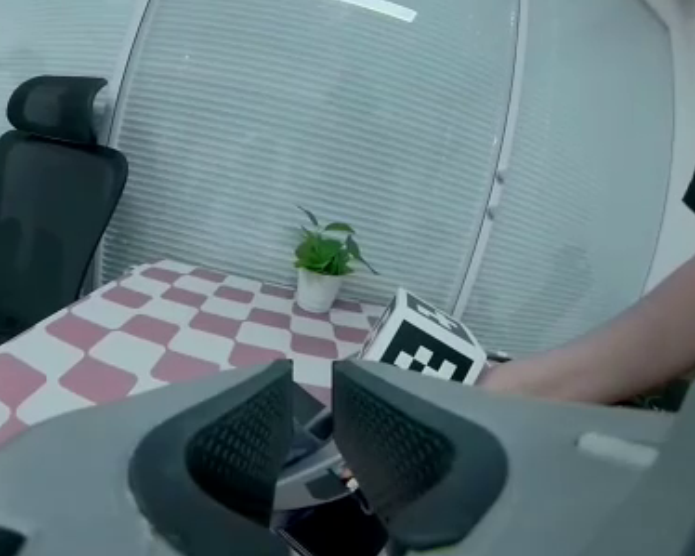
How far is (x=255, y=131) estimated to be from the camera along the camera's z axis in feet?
2.02

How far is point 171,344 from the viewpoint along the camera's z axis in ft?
1.22

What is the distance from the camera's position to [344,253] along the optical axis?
25.27 inches

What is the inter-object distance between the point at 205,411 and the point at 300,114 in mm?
714

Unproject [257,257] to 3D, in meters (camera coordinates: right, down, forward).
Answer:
(-0.240, -0.051, 0.722)

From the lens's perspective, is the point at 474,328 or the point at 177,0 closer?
the point at 177,0

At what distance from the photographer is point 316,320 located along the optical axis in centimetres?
60.3

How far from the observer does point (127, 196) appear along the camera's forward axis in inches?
24.17

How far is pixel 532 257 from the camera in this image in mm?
847

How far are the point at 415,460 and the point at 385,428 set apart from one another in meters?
0.01

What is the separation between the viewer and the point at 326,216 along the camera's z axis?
2.346ft

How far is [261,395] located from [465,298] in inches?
33.00

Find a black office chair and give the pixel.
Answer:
(43,211)

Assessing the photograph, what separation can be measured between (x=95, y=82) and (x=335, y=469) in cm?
84.3

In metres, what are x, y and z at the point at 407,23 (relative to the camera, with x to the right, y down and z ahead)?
(0.189, -0.682, 0.574)

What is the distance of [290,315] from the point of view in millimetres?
593

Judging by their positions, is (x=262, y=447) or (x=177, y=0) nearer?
(x=262, y=447)

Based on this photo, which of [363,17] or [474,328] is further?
[474,328]
